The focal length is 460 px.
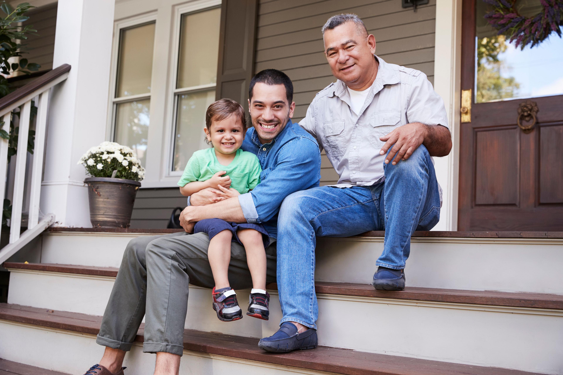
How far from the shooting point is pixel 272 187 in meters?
1.79

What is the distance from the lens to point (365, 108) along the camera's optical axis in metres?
1.98

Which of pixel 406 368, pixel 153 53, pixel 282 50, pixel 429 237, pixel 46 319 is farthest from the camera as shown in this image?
pixel 153 53

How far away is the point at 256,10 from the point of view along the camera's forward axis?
4.06 m

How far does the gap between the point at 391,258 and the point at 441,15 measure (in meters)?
2.21

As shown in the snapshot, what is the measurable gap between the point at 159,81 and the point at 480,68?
10.1ft

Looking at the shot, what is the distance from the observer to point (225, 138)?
1990 mm

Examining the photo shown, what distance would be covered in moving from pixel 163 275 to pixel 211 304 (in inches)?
15.2

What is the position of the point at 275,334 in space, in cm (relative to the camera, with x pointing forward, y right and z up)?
(151, -2, -48)

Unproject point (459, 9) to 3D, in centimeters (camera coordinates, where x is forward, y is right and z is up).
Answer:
(318, 122, 122)

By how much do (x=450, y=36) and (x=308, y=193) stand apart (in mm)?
1985

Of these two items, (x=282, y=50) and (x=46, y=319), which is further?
(x=282, y=50)

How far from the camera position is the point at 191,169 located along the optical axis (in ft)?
6.70

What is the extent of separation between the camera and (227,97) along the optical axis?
421 centimetres

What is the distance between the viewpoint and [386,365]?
1.43 m

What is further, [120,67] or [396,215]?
[120,67]

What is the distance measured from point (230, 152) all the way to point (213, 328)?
0.75 metres

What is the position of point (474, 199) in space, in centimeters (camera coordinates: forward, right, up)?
(308, 128, -8)

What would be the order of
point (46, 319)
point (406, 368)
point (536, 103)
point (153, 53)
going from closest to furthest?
point (406, 368) < point (46, 319) < point (536, 103) < point (153, 53)

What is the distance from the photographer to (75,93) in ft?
9.79

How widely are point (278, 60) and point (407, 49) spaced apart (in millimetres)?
1114

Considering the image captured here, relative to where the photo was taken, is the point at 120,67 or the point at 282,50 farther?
the point at 120,67

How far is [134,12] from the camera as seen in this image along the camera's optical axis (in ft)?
16.4
